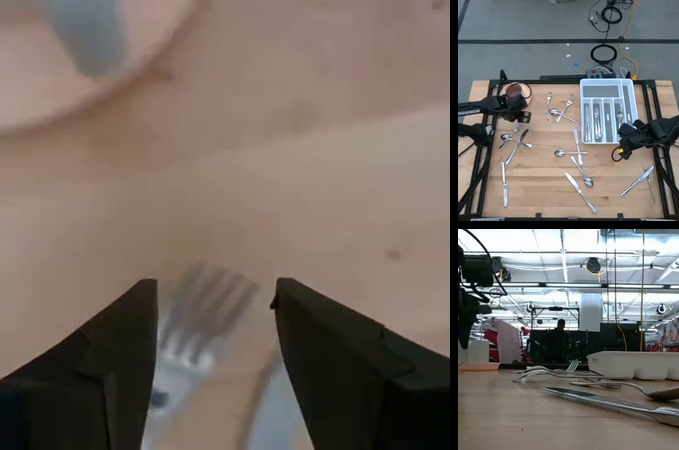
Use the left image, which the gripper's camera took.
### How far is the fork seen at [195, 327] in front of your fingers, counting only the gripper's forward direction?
Roughly 45 millimeters.

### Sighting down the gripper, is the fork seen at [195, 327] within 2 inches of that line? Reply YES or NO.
YES

